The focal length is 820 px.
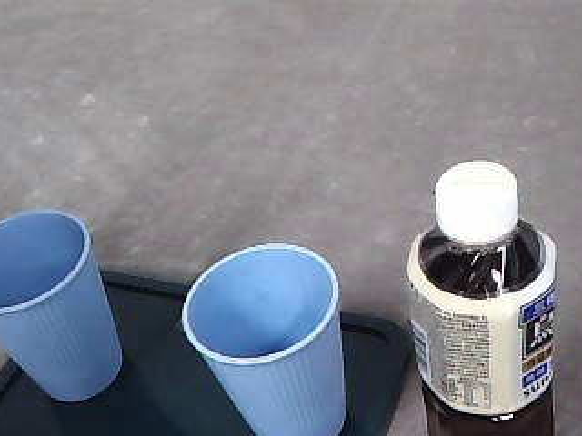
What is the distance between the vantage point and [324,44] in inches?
30.79

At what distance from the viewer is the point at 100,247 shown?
0.63 meters

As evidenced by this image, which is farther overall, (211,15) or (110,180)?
(211,15)

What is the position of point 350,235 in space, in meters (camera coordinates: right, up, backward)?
(0.043, -0.013, -0.593)

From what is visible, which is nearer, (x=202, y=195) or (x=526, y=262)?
(x=526, y=262)

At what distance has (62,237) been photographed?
1.652ft

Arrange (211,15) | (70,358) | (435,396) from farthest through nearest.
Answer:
(211,15) > (70,358) > (435,396)

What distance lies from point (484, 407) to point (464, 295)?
0.221 feet

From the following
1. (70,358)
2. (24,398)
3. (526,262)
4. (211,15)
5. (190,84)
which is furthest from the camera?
(211,15)

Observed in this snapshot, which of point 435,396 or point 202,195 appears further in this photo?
point 202,195

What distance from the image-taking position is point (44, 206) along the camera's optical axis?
0.68m

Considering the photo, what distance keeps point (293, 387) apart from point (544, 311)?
14.3cm

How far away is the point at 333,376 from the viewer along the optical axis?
0.43 m

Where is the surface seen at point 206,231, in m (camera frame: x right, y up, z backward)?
(-0.064, -0.010, -0.623)

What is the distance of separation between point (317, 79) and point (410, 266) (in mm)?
427

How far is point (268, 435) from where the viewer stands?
0.45m

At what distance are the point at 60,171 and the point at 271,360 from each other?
0.39 metres

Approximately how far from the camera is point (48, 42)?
0.87m

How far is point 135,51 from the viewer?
2.723 feet

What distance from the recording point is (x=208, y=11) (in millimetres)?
862

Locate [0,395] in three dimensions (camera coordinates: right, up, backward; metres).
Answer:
(-0.190, -0.117, -0.535)

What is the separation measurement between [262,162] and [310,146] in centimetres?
4.1

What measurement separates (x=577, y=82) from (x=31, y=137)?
47.6cm
